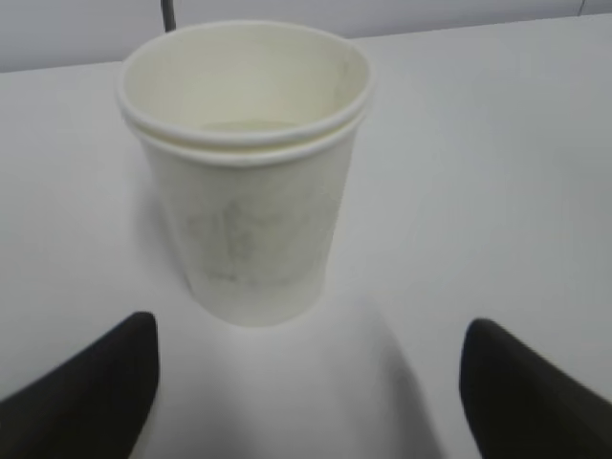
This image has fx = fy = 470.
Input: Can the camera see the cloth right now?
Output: no
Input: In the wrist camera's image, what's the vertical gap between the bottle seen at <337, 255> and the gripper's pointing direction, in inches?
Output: I can't see the bottle here.
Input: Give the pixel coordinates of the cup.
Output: <250, 191>
